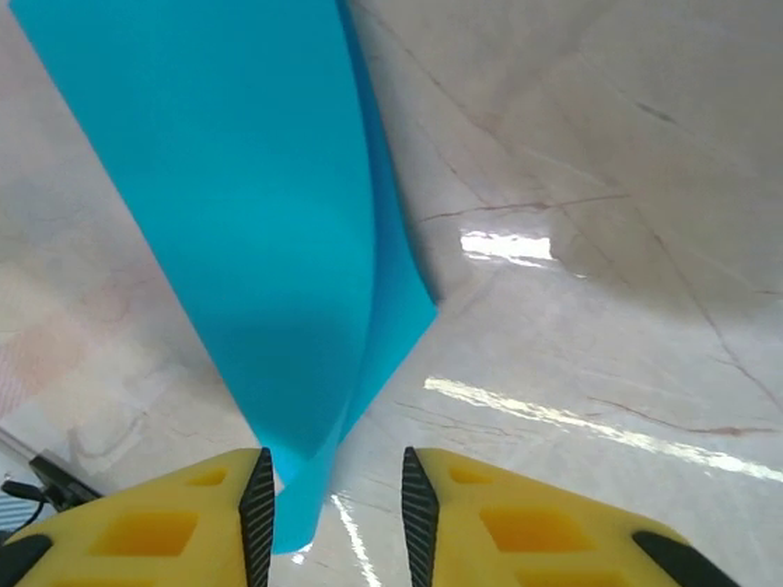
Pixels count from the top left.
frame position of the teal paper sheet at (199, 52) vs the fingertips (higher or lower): higher
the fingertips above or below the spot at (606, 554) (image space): above
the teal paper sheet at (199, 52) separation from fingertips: 94 millimeters
